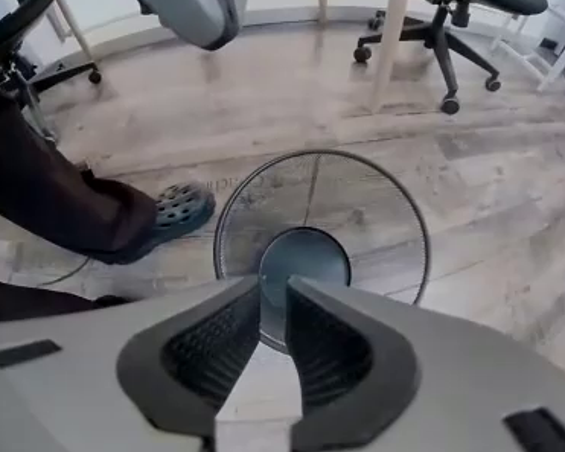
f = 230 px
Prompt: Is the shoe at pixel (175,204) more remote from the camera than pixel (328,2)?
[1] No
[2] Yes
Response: 1

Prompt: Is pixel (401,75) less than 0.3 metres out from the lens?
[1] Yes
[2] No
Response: 2

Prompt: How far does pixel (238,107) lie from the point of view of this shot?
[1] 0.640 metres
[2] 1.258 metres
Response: 1

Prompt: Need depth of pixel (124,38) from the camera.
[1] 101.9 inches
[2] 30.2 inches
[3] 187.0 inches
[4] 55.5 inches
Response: 2

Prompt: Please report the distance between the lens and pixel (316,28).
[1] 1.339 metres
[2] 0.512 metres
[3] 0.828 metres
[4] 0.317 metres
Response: 3

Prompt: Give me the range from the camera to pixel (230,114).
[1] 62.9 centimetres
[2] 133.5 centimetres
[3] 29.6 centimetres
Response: 1

